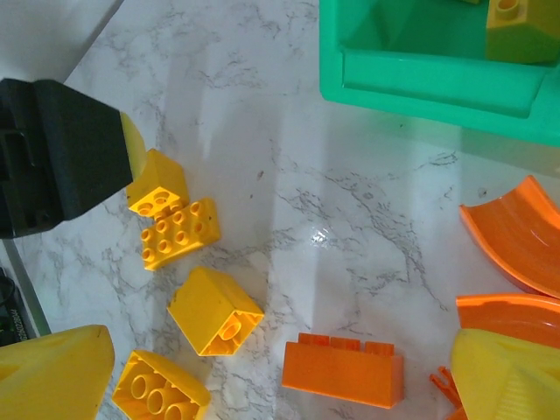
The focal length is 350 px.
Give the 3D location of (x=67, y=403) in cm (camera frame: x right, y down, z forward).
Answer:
(-4.7, 4.3, 7.6)

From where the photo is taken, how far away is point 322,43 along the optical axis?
18.3cm

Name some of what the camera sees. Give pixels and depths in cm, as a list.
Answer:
- orange brick (343, 372): 14.3 cm

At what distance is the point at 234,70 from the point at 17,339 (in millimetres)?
299

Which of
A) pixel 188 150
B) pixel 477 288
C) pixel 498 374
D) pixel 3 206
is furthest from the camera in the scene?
pixel 188 150

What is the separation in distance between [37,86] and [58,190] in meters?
0.044

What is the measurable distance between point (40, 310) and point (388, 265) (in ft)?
1.012

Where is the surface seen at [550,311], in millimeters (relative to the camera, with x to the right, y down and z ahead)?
(104, 38, 131)

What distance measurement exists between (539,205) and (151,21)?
41.4cm

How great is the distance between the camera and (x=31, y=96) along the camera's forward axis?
0.461ft

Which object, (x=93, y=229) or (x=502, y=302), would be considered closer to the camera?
(x=502, y=302)

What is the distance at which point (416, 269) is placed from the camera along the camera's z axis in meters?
0.173

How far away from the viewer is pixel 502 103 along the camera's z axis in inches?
5.66

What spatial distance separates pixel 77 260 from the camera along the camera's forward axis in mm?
306

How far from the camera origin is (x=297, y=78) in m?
0.255

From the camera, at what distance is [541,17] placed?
0.510ft

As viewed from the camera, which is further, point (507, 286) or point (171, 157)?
point (171, 157)

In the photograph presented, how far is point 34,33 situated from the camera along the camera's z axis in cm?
44.9
